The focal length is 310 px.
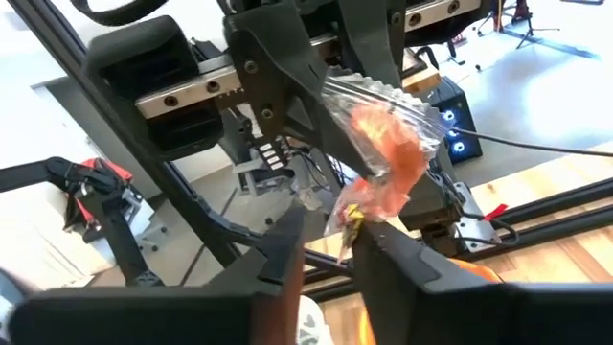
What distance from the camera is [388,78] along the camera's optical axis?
0.369ft

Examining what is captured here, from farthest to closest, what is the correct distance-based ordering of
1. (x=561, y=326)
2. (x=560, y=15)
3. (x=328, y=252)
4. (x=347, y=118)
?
(x=560, y=15) > (x=328, y=252) > (x=347, y=118) > (x=561, y=326)

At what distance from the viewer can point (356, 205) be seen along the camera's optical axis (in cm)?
10.0

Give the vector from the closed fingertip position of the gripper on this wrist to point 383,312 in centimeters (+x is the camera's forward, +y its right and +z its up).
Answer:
(-3.1, 0.9, -1.8)

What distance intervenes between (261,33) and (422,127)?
67 mm

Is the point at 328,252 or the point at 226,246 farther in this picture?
the point at 328,252

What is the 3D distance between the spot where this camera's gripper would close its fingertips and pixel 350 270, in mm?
483

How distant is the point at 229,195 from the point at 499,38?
12.570 feet

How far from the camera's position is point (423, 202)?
464mm

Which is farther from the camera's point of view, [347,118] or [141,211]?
[141,211]

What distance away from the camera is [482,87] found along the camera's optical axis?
3009mm

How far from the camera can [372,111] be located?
9.8 centimetres

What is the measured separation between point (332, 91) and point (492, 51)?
4.359m

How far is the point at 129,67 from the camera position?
131mm

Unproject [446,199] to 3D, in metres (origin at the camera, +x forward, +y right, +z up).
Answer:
(0.458, 0.209, -0.043)

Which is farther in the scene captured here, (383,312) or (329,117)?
(329,117)

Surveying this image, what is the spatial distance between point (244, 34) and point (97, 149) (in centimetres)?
469.8

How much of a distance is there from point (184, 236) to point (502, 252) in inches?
134.34

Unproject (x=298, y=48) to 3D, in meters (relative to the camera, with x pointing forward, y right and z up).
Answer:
(0.117, -0.002, 0.046)

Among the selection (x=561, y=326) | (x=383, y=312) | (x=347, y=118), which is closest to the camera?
(x=561, y=326)

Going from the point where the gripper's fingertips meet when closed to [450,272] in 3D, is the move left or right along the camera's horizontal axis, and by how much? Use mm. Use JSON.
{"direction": "right", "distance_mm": 19}

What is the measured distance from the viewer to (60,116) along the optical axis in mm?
3649

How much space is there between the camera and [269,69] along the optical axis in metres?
0.122

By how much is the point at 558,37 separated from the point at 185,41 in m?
4.101

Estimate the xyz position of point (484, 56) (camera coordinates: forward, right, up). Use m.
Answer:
(3.603, 2.094, 1.330)

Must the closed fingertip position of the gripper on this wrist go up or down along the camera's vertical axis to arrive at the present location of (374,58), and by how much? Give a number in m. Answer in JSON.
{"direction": "up", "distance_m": 0.060}

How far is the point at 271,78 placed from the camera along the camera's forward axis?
12.7cm
